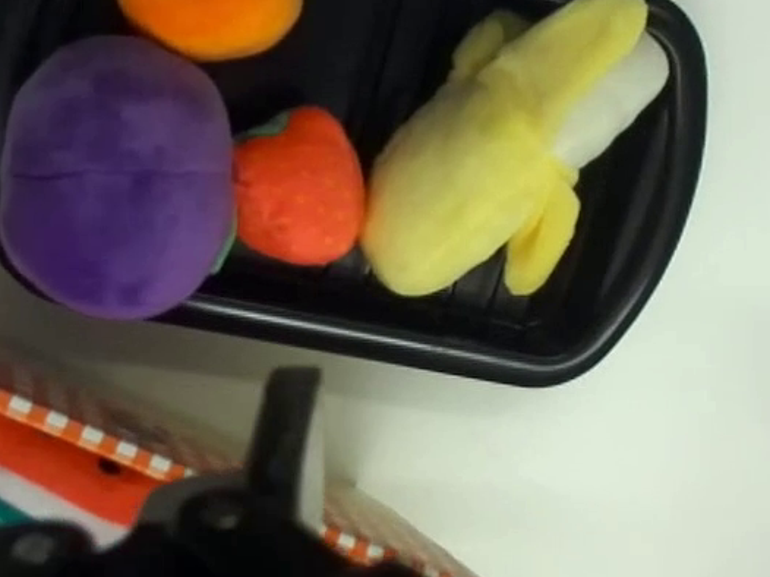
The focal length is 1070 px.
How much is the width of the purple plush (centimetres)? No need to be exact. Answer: 7 centimetres
